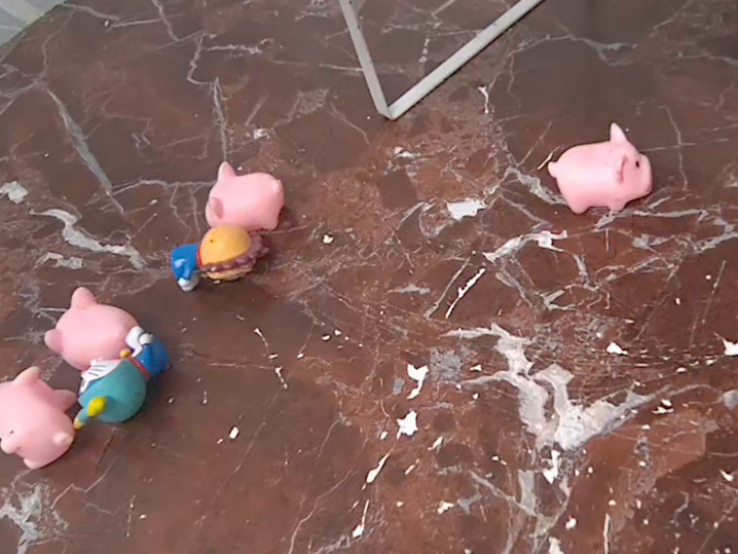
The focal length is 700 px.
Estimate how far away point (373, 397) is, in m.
0.316
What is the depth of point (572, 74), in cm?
43.2
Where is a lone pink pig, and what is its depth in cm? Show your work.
Location: (602, 174)
Edges: (561, 196), (641, 154)
Span in the image = sqrt((641 - 561)^2 + (196 - 154)^2) = 90 px
True span ≈ 4.3 cm
Distance = focal length * true span / span in the image = 700 * 4.3 / 90 = 33.4 cm
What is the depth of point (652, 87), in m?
0.407
